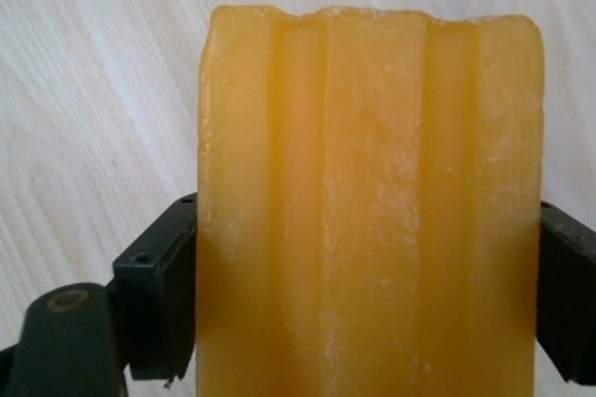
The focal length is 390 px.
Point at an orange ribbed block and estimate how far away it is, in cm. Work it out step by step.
Pixel: (370, 202)
Edge pixels: (197, 200), (537, 203)
Span in the image = √((537 - 197)² + (203 - 200)²) = 340 px
Real span ≈ 6.5 cm
Depth = focal length · real span / span in the image = 390 · 6.5 / 340 = 7.5 cm
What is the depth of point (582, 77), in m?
0.138
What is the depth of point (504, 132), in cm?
7.1
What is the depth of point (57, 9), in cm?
13.3
